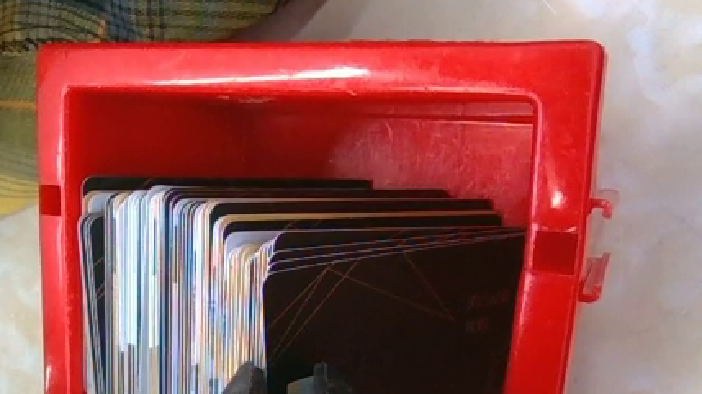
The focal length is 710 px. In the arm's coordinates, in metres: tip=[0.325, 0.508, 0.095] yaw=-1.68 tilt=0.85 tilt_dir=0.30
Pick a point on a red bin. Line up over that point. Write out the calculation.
Red bin: at (465, 118)
Going straight down, the gripper lands at: (295, 375)
Error right in the picture ≈ 0.020 m
Error up in the picture ≈ 0.059 m
Picture right, in the arm's axes = (cos(yaw), sin(yaw)) = (cos(-1.68), sin(-1.68)) = (-0.109, -0.994)
Picture up, in the arm's axes = (-sin(yaw), cos(yaw)) = (0.994, -0.109)
Move = error right × picture right + error up × picture up = 0.020 × (-0.109, -0.994) + 0.059 × (0.994, -0.109) = (0.056, -0.026) m
Target = tip + move = (0.325, 0.508) + (0.056, -0.026) = (0.381, 0.482) m
Distance to move = √(0.056² + (-0.026)²) = 0.062 m
Lined up already (within 0.02 m)? 0.062 ≥ 0.02, so no
